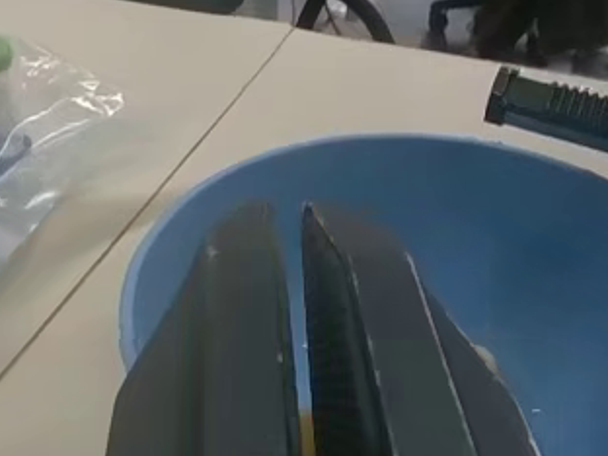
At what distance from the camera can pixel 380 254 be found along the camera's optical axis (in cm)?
7.8

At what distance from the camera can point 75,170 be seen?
43.4cm

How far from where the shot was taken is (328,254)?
81 mm

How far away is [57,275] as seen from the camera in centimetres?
43.1

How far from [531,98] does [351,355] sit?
0.187m

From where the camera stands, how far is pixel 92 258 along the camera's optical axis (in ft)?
1.450

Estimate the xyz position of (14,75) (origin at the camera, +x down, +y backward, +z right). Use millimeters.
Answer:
(-87, -422, -165)

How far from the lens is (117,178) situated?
1.664 feet

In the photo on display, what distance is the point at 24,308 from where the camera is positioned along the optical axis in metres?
0.407

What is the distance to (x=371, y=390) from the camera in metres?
0.064

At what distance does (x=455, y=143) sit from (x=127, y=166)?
0.309 meters

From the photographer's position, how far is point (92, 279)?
43.1 centimetres

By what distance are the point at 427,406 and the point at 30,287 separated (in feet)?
1.291

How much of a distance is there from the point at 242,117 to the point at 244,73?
7.2 centimetres

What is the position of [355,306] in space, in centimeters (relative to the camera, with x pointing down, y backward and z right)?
(0.7, -7.1, 0.5)

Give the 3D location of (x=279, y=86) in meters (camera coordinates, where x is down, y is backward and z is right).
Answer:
(-0.113, -0.610, -0.020)
